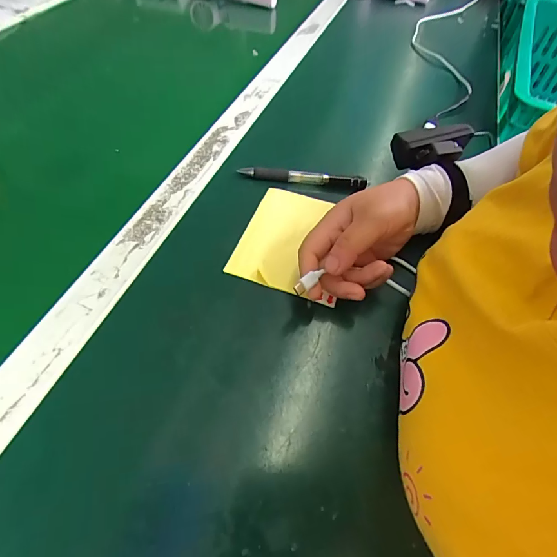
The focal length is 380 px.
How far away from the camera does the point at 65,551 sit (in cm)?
22.6

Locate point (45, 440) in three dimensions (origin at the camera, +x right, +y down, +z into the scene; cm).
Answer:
(-15.0, 10.5, 24.7)

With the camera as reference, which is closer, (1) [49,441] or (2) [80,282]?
(1) [49,441]

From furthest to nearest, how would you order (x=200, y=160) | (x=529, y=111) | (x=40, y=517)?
1. (x=529, y=111)
2. (x=200, y=160)
3. (x=40, y=517)

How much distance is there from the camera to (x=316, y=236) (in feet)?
1.017

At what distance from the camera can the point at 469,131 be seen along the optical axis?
0.357 meters

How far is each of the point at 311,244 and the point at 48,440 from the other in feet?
0.748

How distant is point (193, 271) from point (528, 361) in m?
0.241

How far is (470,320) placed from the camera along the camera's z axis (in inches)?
8.67

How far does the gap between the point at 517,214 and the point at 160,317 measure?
0.847 feet

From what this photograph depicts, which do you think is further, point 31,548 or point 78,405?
point 78,405

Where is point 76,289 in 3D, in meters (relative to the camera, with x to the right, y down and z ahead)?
(-0.162, 0.009, 0.307)

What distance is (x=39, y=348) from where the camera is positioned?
27.5cm

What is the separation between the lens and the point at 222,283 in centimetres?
32.3

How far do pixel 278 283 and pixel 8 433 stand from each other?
0.696ft

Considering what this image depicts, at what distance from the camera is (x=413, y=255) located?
363 millimetres

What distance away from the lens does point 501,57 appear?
27.77 inches

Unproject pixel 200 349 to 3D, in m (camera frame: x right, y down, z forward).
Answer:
(-0.062, 0.056, 0.302)

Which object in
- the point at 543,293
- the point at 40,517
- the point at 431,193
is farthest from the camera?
the point at 431,193

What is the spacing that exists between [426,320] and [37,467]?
0.263 meters

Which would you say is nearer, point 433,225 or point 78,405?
point 78,405

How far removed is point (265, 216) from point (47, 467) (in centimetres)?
26.0

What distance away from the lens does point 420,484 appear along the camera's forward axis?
19.4 cm
